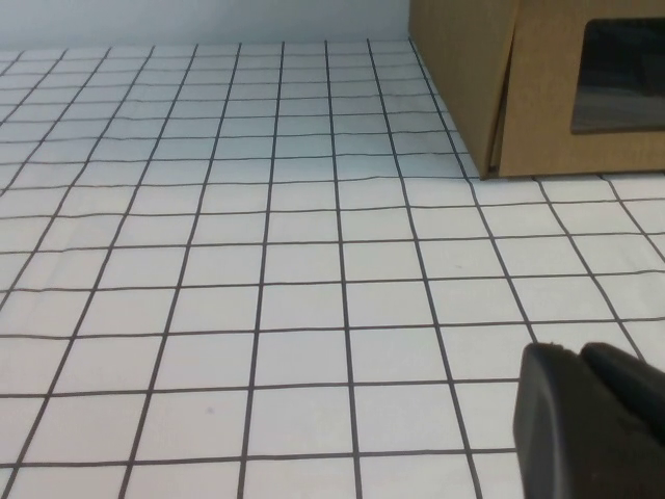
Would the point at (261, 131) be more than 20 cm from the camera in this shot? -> Yep
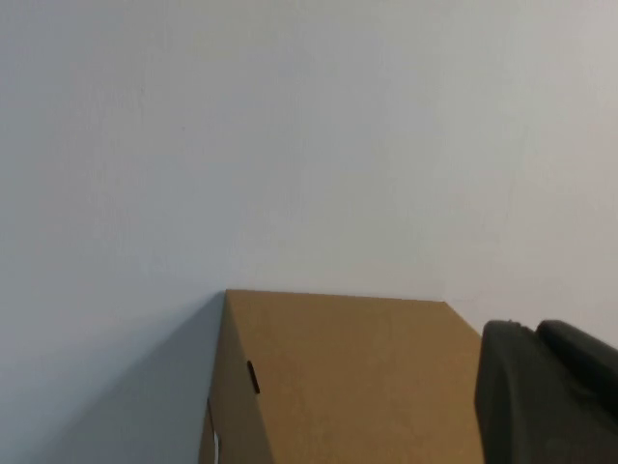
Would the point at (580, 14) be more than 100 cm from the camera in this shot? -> Nope
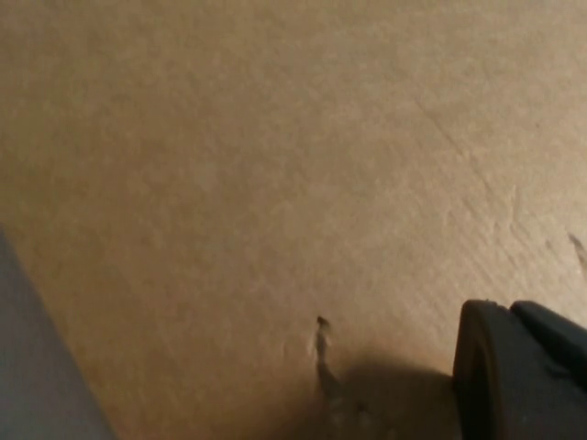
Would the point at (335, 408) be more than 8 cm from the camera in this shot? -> Yep
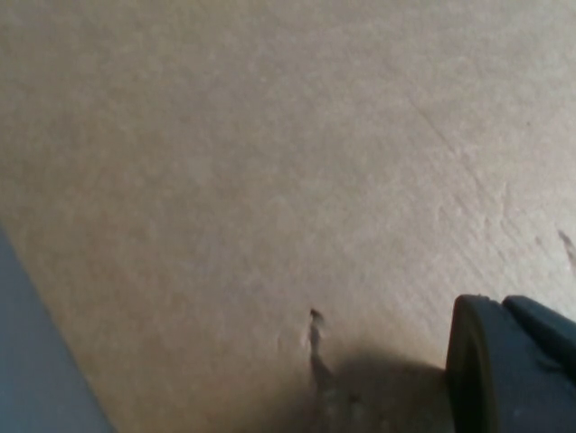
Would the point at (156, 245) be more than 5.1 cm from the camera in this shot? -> Yep
